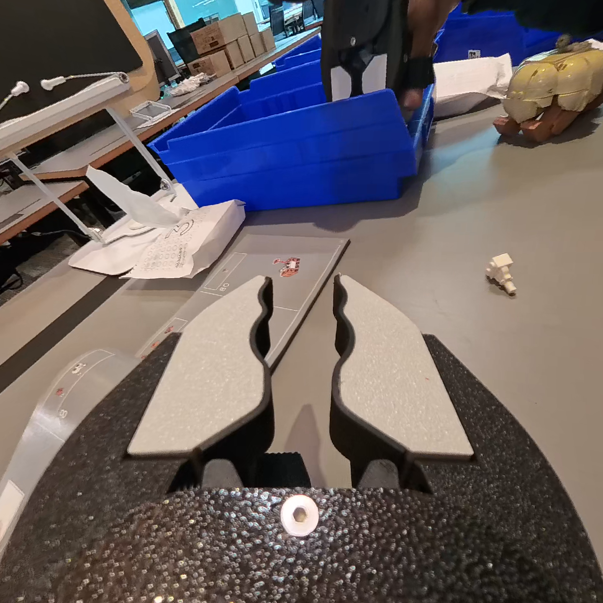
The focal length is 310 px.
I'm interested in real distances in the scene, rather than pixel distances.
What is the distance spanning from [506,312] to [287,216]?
246 mm

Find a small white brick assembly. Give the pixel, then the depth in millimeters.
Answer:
[500,274], 203 millimeters

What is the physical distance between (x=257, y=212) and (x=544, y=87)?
309 mm

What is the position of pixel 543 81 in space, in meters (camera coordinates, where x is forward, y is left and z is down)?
(0.279, -0.219, -0.199)

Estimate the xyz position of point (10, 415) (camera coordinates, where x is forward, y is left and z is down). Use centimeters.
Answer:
(26.4, 24.7, 9.7)

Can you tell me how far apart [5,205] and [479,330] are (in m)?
2.137

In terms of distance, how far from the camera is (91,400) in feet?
0.624

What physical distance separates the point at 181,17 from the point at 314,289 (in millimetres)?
6895

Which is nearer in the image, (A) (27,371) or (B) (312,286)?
(B) (312,286)

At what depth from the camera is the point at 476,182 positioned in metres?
0.297

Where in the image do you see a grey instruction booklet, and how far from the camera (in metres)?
(295, 256), 0.299 metres

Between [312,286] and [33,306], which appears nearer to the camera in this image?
[312,286]

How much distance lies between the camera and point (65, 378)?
210 mm

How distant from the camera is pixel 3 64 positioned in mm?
357

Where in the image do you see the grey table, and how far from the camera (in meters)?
[514, 395], 0.158 meters

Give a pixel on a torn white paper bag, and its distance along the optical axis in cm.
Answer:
(175,252), 33.6 cm

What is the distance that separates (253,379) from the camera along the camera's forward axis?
78 millimetres

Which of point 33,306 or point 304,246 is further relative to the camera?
point 33,306

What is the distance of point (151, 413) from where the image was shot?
0.069m

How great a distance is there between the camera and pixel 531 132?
0.301 metres

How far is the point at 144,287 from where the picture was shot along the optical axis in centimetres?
34.5

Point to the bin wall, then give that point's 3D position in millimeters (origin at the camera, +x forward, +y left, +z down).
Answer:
(295,152), at (306, 6, -146)
